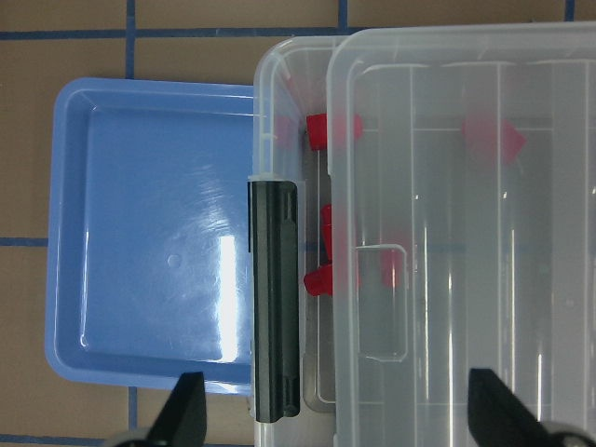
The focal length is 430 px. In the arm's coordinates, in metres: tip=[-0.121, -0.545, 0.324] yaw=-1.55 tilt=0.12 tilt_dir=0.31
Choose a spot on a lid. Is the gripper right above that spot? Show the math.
Lid: at (150, 306)
Going straight down, the gripper lands at: (324, 280)
Error right in the picture ≈ -0.200 m
Error up in the picture ≈ -0.033 m
Picture right, in the arm's axes = (cos(yaw), sin(yaw)) = (cos(-1.55), sin(-1.55)) = (0.021, -1.000)
Picture up, in the arm's axes = (-sin(yaw), cos(yaw)) = (1.000, 0.021)
Move = error right × picture right + error up × picture up = -0.200 × (0.021, -1.000) + (-0.033) × (1.000, 0.021) = (-0.037, 0.199) m
Goal = tip + move = (-0.121, -0.545) + (-0.037, 0.199) = (-0.158, -0.346) m
Distance to move = √((-0.037)² + 0.199²) = 0.202 m
Lined up (within 0.02 m)? 0.202 ≥ 0.02, so no
